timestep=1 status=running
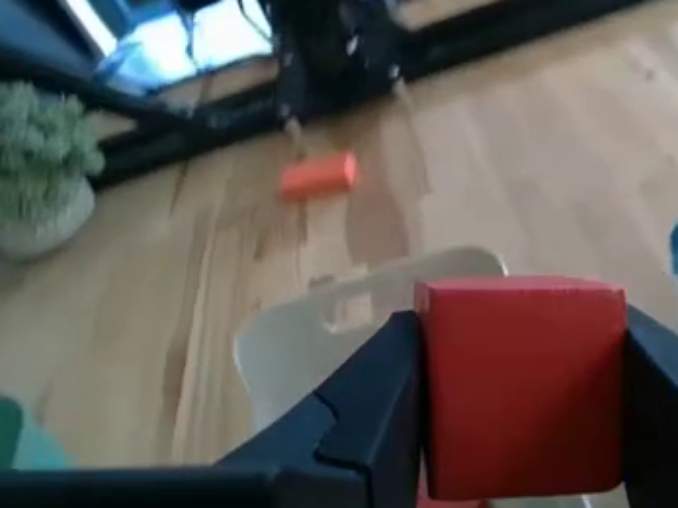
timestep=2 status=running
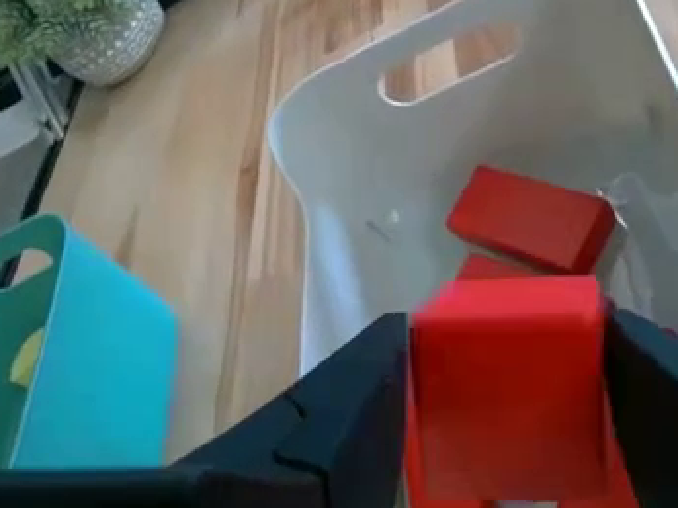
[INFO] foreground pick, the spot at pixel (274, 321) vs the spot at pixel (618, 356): The spot at pixel (618, 356).
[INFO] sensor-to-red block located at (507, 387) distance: 3.8 inches.
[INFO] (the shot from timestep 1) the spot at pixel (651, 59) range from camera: 18.9 inches.
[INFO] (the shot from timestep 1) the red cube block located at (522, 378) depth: 3.4 inches.
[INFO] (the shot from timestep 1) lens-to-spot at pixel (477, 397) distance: 3.5 inches.
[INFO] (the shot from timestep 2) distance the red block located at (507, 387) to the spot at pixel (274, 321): 8.9 inches.
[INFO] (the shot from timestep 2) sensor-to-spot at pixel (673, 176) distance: 8.5 inches.
